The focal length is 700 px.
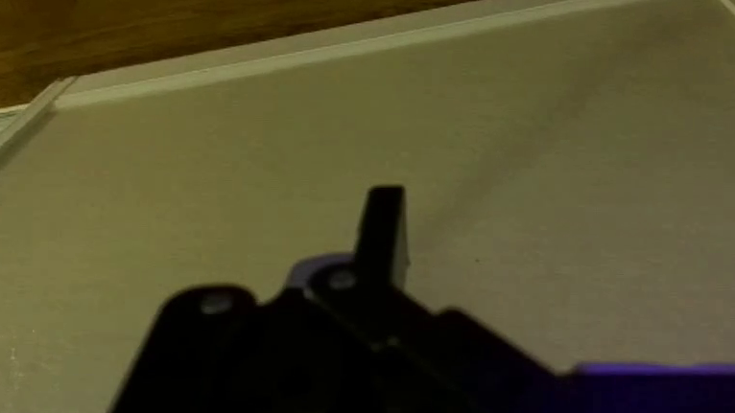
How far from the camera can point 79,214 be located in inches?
38.76

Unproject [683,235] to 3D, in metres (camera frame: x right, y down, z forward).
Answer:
(0.314, 0.030, 0.671)

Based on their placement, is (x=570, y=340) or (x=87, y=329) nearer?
(x=570, y=340)

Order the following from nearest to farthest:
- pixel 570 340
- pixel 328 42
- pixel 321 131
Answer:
1. pixel 570 340
2. pixel 321 131
3. pixel 328 42

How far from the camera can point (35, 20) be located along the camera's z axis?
1.431 metres

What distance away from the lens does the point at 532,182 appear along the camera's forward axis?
79.6 centimetres

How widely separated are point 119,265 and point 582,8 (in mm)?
797

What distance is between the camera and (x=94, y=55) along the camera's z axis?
145.7 centimetres

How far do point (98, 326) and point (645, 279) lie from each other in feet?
1.821

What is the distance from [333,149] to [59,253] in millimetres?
351

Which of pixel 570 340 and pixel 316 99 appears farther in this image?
pixel 316 99

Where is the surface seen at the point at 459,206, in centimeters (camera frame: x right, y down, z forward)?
(10.4, 0.0, 79.3)

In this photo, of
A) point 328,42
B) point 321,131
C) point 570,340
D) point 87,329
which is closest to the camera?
point 570,340

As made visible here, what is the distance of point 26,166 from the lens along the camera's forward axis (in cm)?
114.2

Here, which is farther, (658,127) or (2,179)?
(2,179)

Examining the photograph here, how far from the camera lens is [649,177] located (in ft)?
2.462

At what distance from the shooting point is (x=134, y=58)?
55.94 inches

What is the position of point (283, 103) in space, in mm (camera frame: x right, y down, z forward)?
(-127, -161, 1105)

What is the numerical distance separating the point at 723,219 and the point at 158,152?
77.4 cm

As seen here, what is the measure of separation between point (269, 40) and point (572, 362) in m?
0.906

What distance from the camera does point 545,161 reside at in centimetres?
81.9

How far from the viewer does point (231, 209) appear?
2.960 feet

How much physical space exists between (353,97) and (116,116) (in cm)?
41.6
